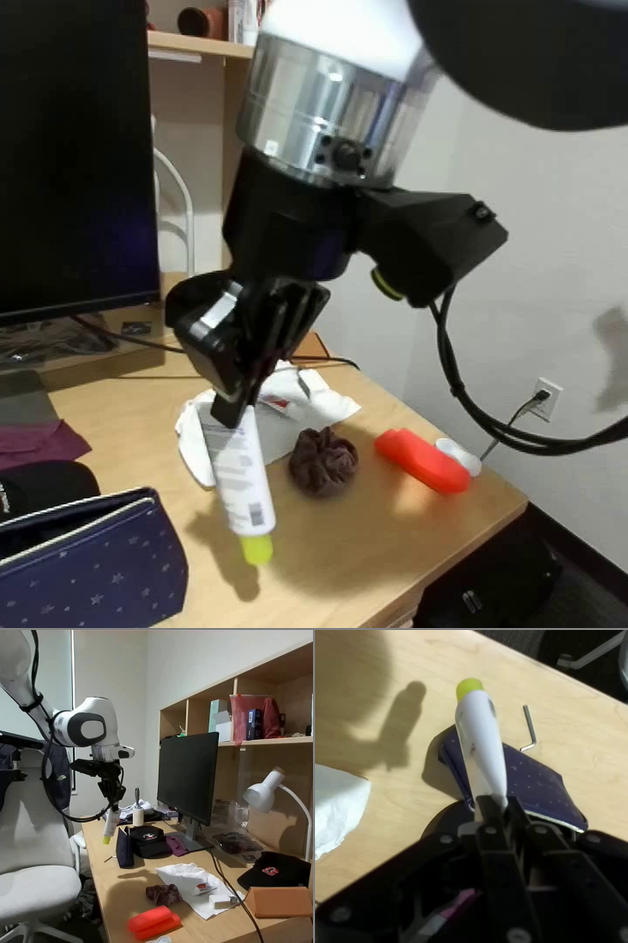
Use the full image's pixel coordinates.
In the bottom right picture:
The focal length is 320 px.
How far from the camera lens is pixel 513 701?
386 mm

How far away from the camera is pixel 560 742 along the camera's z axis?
0.428m

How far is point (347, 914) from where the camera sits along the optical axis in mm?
81

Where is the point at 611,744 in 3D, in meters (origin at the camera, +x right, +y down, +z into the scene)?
(0.184, -0.056, 0.442)

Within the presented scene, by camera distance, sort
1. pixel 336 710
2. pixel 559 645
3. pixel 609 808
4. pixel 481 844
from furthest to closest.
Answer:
pixel 559 645, pixel 609 808, pixel 336 710, pixel 481 844

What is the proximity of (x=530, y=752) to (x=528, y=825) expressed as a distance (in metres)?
0.301

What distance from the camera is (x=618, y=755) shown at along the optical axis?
1.490ft

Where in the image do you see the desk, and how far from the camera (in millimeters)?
(622, 764), 465 millimeters

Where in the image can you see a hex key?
(530, 728)

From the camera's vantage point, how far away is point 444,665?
34.9cm

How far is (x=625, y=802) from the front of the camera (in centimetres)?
50.6

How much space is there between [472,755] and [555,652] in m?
1.085

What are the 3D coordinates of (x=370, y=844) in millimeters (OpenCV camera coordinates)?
(-152, 88, 466)

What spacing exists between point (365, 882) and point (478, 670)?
0.311m

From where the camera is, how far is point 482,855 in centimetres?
10.4

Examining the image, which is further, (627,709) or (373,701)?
(627,709)

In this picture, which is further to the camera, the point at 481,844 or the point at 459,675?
the point at 459,675

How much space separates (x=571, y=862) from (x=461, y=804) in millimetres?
347

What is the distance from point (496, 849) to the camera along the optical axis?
112mm
